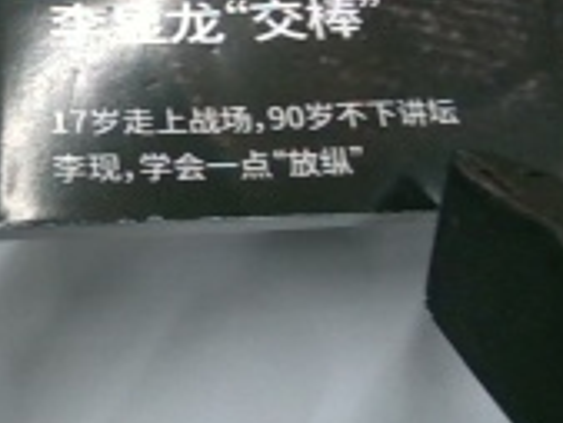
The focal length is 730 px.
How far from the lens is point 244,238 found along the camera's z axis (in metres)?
0.129

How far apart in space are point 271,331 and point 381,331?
0.018 m

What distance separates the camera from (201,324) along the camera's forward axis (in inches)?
4.76

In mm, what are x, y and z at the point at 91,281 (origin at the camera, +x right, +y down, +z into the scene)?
(-32, 12, 120)

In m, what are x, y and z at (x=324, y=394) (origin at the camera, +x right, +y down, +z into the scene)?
(0.006, 0.029, 0.121)

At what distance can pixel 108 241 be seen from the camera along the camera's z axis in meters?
0.124

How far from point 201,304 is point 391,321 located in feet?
0.105

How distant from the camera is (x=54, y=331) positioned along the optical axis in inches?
4.54

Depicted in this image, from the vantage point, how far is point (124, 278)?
0.399 ft

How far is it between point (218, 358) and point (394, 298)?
0.032 meters

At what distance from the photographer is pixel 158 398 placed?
0.376 ft

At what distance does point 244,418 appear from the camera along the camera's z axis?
11.6 centimetres

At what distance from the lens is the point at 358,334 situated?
12.6 cm

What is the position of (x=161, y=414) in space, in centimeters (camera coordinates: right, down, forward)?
(-1.9, 3.2, 11.4)

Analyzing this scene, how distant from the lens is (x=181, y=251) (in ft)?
0.412
